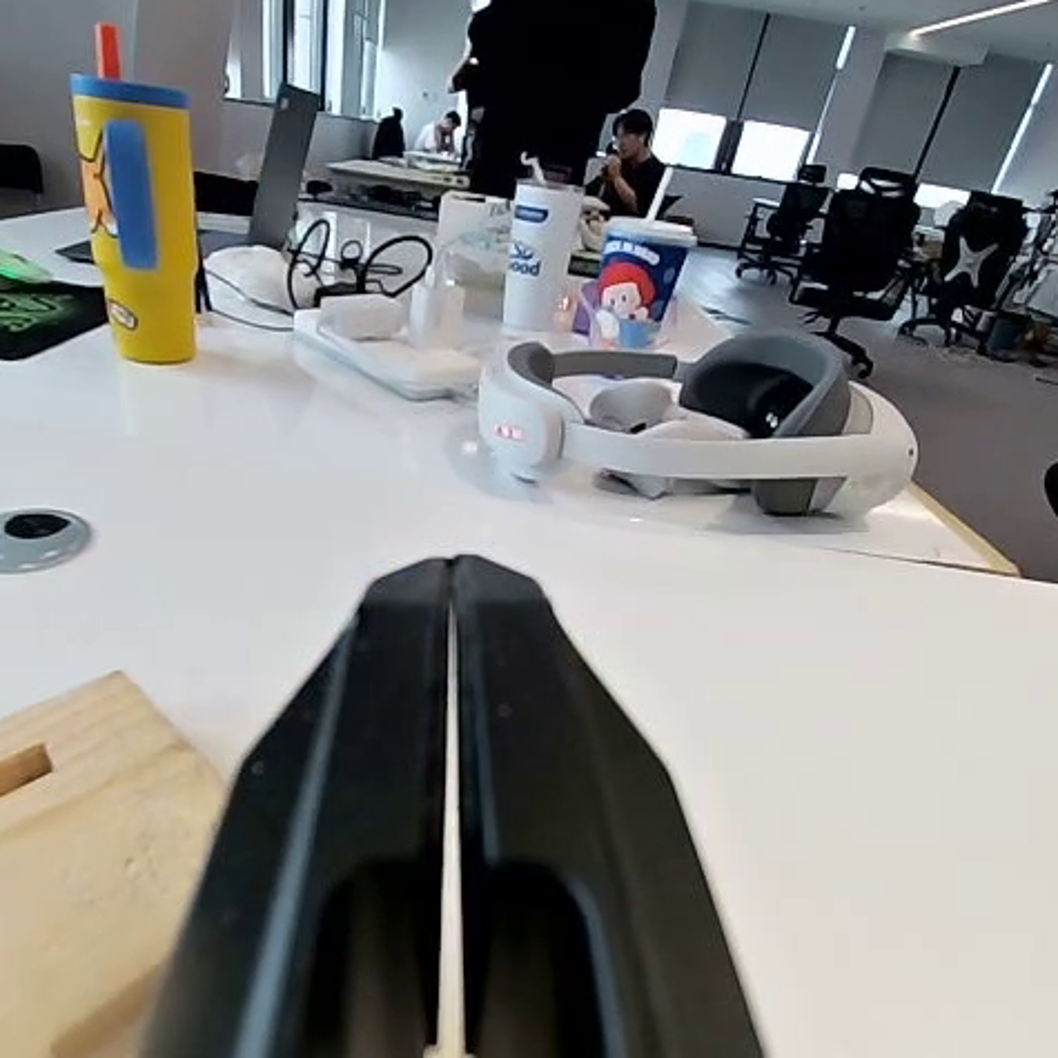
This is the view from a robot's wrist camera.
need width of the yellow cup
8.1 cm.

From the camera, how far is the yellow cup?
49.7 cm.

